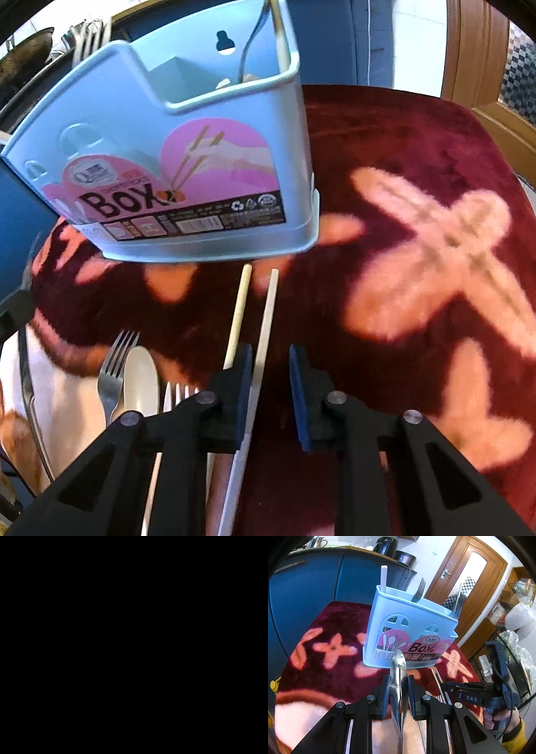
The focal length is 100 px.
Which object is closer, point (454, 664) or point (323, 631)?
point (323, 631)

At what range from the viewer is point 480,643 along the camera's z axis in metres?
0.987

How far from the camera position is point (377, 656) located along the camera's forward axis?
18.4 centimetres

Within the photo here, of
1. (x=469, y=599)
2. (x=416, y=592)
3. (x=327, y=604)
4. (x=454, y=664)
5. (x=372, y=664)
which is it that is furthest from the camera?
(x=469, y=599)

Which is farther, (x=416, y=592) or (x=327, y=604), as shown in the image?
(x=327, y=604)

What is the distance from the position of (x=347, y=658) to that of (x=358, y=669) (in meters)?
0.036

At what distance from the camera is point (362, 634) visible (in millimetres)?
255

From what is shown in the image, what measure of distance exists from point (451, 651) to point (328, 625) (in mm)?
419

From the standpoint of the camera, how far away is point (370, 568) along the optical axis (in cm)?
52.3

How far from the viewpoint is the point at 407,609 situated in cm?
12.7

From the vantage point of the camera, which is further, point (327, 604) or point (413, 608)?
point (327, 604)

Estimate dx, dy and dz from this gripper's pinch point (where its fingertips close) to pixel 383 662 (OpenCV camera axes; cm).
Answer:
(-3.1, -1.3, 6.7)

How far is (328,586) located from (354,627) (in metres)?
0.366

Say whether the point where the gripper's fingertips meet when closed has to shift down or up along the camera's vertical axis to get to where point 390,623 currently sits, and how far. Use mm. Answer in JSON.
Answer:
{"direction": "up", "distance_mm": 73}

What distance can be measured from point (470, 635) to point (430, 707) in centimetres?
162.4

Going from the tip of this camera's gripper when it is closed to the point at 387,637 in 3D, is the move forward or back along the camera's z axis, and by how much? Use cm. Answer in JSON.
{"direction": "forward", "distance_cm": 2.5}

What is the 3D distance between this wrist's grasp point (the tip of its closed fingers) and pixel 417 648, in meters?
0.076

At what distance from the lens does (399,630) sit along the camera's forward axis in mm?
149

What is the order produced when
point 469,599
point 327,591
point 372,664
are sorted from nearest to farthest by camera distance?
1. point 372,664
2. point 327,591
3. point 469,599

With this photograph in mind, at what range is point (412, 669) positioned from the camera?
0.226m

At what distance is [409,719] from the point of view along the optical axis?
14.4 centimetres

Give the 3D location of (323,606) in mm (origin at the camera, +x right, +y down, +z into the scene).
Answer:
(-416, -238, 407)

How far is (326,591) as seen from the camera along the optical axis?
0.366m

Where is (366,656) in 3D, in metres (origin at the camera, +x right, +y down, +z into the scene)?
(-0.064, 0.012, 0.191)

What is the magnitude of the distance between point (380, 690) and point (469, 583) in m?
1.672

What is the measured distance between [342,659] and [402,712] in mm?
150

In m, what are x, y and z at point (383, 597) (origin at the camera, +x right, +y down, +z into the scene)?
(-0.020, -0.064, 0.113)
